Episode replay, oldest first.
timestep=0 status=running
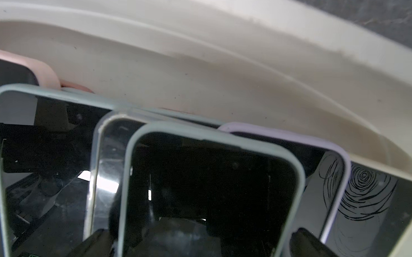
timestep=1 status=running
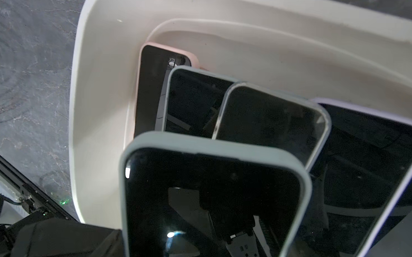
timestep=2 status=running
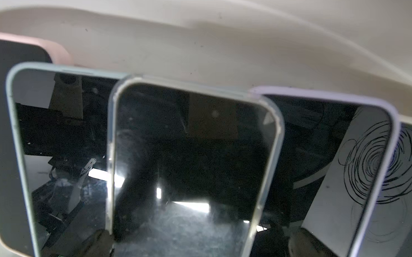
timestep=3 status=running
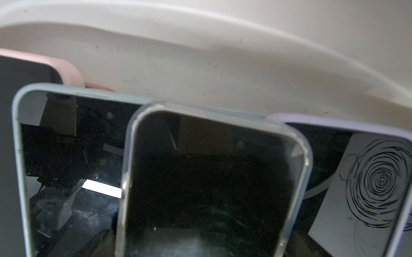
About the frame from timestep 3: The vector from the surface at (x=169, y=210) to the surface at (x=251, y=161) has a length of 40 mm.
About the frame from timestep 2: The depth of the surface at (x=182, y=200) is 91 mm.
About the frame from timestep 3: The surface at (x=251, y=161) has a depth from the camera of 75 mm.
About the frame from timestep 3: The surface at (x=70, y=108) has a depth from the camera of 82 mm.
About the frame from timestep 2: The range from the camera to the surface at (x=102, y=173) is 99 mm.
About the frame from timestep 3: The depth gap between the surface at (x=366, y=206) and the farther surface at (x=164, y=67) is 30 mm.
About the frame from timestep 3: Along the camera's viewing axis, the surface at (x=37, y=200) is 91 mm out.
